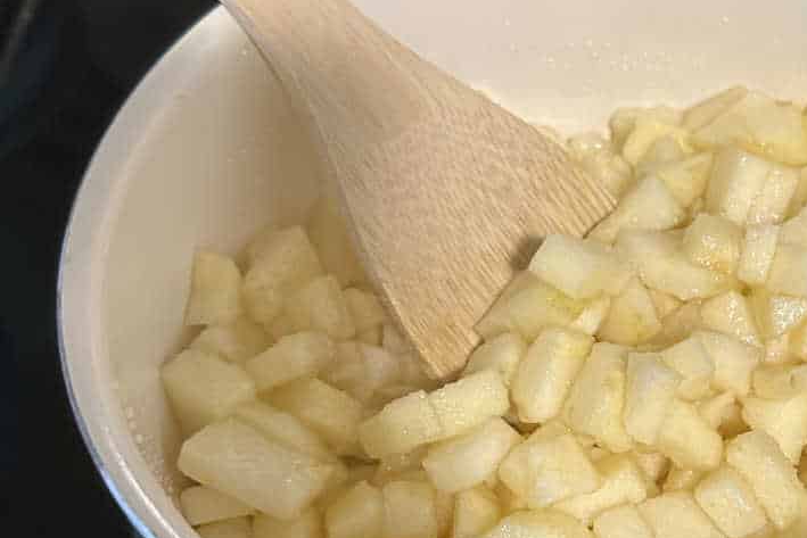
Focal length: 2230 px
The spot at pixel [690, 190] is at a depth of 479 millimeters.
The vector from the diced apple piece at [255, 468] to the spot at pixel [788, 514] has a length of 101 millimeters.
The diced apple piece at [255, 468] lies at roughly 412 millimeters from the camera.
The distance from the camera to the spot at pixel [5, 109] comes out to 494 millimeters.
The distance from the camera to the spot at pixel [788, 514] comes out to 427 millimeters.
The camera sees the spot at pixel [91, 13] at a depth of 513 millimeters.
